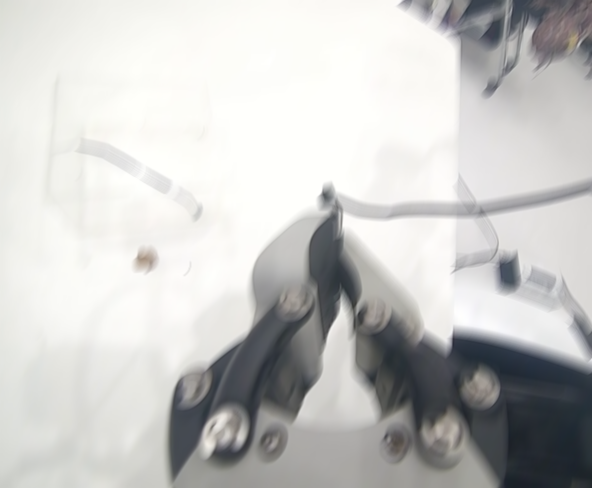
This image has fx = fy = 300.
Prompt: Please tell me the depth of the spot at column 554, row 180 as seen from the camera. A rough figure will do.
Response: Maybe 147 centimetres.

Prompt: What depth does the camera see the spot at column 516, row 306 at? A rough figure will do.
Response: 63 centimetres from the camera.

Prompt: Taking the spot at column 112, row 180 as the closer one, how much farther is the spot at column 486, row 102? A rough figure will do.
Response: Looks like 138 centimetres.

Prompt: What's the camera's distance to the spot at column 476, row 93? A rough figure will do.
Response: The camera is 161 centimetres from the spot at column 476, row 93.

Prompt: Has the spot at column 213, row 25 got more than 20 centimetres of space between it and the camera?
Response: Yep.

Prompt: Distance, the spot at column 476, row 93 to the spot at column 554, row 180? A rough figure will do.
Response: I get 69 centimetres.

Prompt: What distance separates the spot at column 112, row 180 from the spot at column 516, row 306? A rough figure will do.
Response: ~79 centimetres

